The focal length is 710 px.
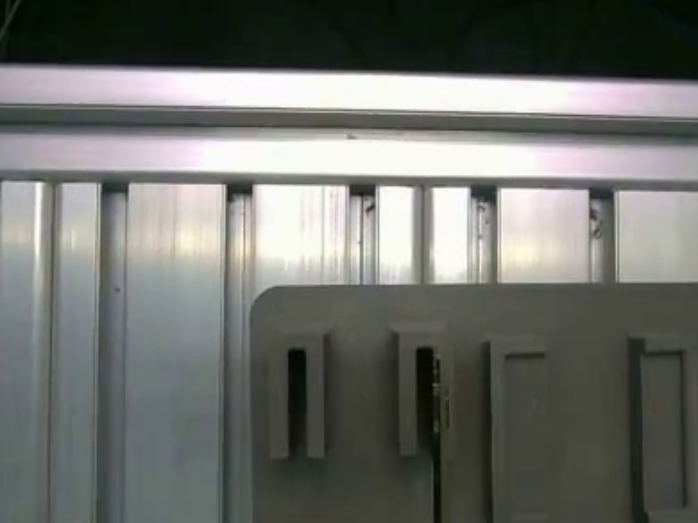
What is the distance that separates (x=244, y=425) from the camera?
0.744ft

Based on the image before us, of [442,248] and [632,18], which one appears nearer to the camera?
[442,248]

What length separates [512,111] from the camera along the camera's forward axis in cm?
23.5

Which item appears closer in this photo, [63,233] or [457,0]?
[63,233]

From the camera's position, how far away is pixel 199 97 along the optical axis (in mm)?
237

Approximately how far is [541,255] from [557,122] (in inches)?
1.77

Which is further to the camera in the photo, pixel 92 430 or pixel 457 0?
pixel 457 0

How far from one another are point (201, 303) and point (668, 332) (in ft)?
0.493

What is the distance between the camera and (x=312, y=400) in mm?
197

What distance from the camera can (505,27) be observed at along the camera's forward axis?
1092 mm

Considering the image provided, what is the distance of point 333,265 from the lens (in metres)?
0.232

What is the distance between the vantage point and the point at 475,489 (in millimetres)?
215

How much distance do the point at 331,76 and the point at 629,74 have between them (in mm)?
982

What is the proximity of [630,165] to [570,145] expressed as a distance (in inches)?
0.85

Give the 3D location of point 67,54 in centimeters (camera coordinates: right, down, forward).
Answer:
(-41.5, -30.4, 109.6)

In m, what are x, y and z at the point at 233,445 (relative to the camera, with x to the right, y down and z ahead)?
(-0.037, 0.059, 0.226)

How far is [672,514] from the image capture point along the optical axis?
0.666 feet
